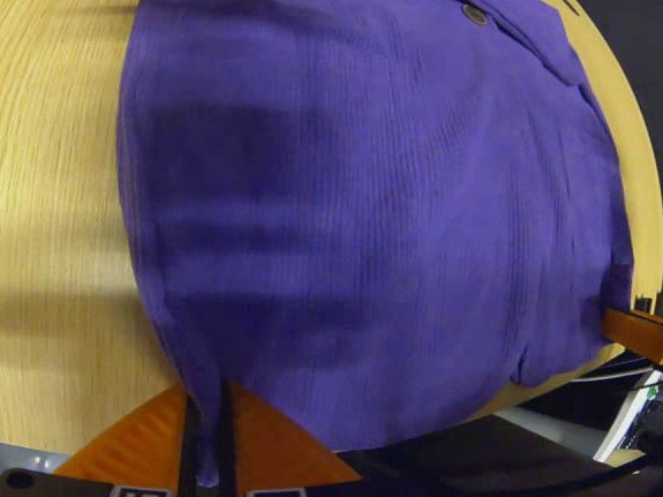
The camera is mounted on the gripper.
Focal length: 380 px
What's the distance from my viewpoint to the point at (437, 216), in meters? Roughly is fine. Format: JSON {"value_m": 0.18}
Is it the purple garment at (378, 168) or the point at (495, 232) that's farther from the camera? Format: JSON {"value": "point at (495, 232)"}
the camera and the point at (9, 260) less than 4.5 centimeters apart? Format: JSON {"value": false}
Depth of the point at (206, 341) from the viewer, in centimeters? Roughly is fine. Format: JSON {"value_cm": 14}
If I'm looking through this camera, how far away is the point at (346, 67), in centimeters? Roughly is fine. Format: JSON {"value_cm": 17}
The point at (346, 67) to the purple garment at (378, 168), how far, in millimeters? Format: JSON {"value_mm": 61}
